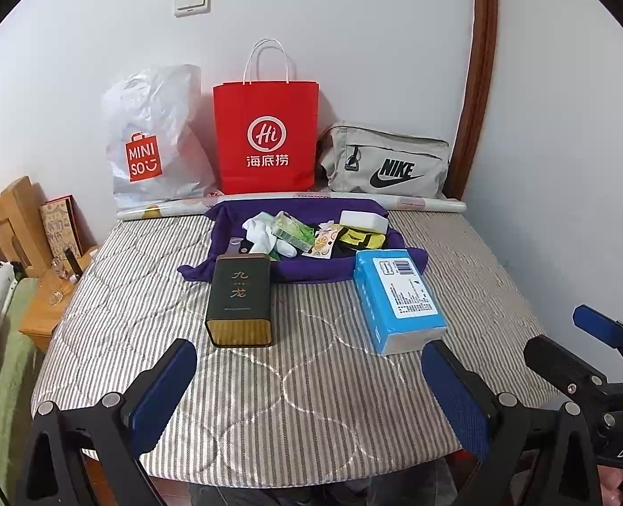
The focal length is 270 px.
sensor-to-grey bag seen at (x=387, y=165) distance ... 618 millimetres
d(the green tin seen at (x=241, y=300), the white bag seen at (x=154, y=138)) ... 405 millimetres
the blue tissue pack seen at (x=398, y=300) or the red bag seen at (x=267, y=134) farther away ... the red bag
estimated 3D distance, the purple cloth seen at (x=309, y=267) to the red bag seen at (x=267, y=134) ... 333 millimetres
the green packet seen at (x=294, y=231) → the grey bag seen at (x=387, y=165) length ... 314 millimetres
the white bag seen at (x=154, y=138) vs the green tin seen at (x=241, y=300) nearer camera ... the green tin
